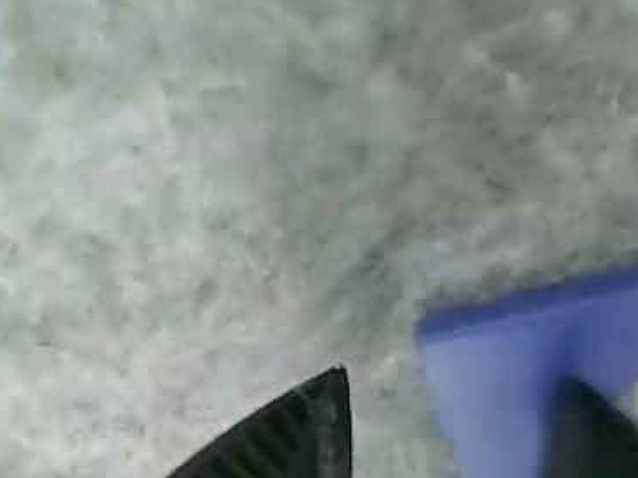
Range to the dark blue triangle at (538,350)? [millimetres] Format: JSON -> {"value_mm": 121}
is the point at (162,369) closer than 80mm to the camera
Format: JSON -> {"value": false}
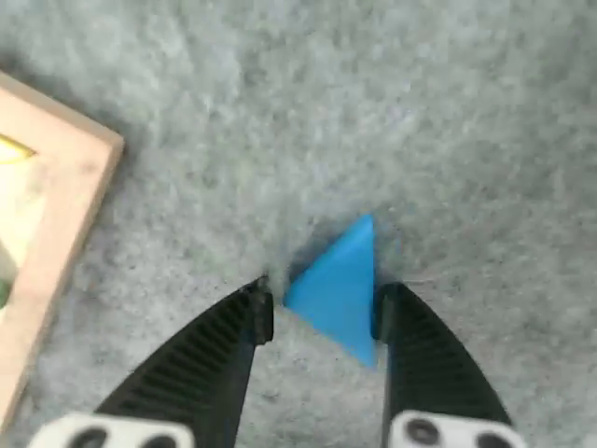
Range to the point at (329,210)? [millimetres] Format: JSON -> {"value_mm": 110}
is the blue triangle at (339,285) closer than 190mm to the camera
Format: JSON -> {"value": true}
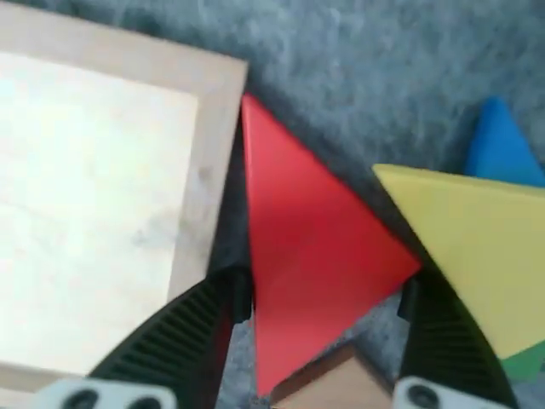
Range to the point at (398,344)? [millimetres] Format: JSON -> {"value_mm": 127}
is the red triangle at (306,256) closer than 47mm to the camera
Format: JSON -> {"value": false}
